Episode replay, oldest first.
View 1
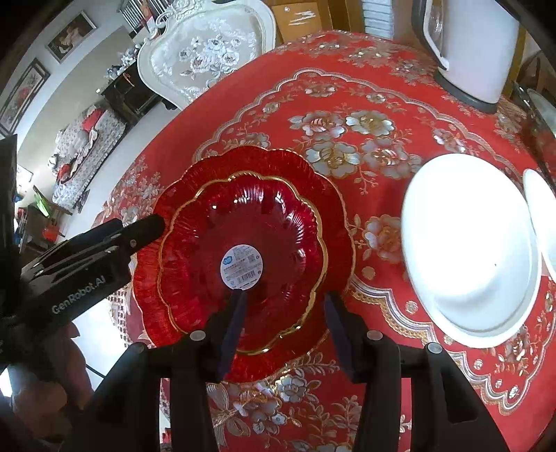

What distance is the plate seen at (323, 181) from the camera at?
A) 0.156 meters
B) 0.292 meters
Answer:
A) 0.156 meters
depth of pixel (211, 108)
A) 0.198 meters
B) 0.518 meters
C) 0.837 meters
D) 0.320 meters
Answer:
D) 0.320 meters
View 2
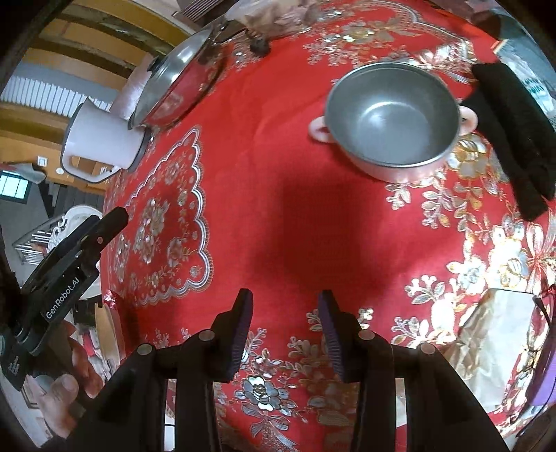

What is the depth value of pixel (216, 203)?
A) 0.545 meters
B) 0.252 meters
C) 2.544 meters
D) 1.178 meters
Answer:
B) 0.252 meters
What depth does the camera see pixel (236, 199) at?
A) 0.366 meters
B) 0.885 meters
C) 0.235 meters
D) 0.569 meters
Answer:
C) 0.235 meters
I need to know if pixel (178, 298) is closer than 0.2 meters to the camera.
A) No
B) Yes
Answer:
A) No
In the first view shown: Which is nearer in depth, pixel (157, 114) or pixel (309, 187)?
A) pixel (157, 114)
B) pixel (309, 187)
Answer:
B) pixel (309, 187)
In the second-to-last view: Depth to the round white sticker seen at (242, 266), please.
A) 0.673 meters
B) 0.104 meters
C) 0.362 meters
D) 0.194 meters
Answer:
D) 0.194 meters
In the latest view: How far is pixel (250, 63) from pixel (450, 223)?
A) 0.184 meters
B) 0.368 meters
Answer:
B) 0.368 meters
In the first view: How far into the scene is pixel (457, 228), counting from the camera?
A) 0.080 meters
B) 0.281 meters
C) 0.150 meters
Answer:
C) 0.150 meters
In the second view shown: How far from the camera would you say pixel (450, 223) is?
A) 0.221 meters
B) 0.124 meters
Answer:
B) 0.124 meters
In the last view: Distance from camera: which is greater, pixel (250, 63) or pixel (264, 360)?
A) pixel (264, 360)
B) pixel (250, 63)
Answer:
B) pixel (250, 63)
